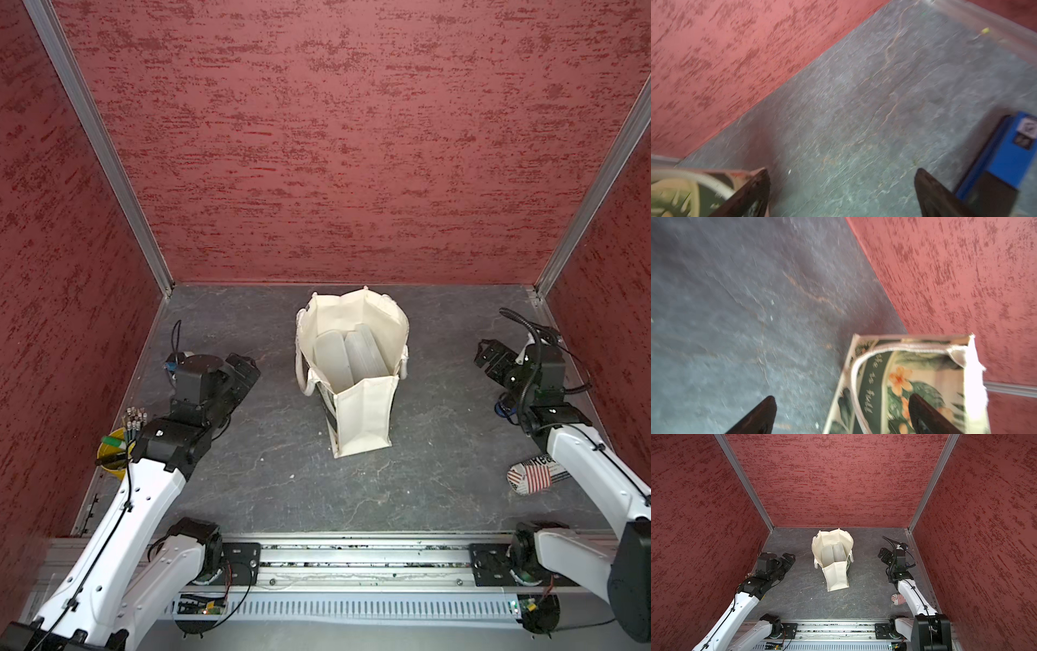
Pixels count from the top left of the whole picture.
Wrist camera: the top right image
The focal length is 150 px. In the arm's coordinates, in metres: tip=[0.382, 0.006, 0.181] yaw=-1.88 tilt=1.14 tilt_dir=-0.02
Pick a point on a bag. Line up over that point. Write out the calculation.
Bag: pixel (665, 199)
Where the gripper would land: (902, 192)
Offset right in the picture: about -0.258 m
Offset up in the picture: about -0.010 m
Picture right, in the arm's axes = (cos(yaw), sin(yaw)) = (cos(-1.88), sin(-1.88)) = (-0.304, -0.953)
Picture up, in the arm's axes = (-sin(yaw), cos(yaw)) = (0.953, -0.304)
Move = offset right * picture right + offset up * picture up = -0.258 * (-0.304, -0.953) + (-0.010) * (0.953, -0.304) = (0.069, 0.249) m
Target = tip + move = (0.382, 0.006) + (0.069, 0.249) = (0.451, 0.255) m
Distance to move = sqrt(0.069^2 + 0.249^2) = 0.258 m
Lined up before moving (within 0.02 m)? 0.258 >= 0.02, so no
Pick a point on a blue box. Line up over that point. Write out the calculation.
Blue box: pixel (1014, 148)
Where the gripper would land: (902, 192)
Offset right in the picture: about 0.126 m
Offset up in the picture: about 0.032 m
Picture right, in the arm's axes = (cos(yaw), sin(yaw)) = (cos(-1.88), sin(-1.88)) = (-0.304, -0.953)
Picture up, in the arm's axes = (-sin(yaw), cos(yaw)) = (0.953, -0.304)
Move = offset right * picture right + offset up * picture up = 0.126 * (-0.304, -0.953) + 0.032 * (0.953, -0.304) = (-0.008, -0.130) m
Target = tip + move = (0.382, 0.006) + (-0.008, -0.130) = (0.374, -0.124) m
Distance to move = sqrt((-0.008)^2 + (-0.130)^2) = 0.130 m
Lined up before moving (within 0.02 m)? 0.130 >= 0.02, so no
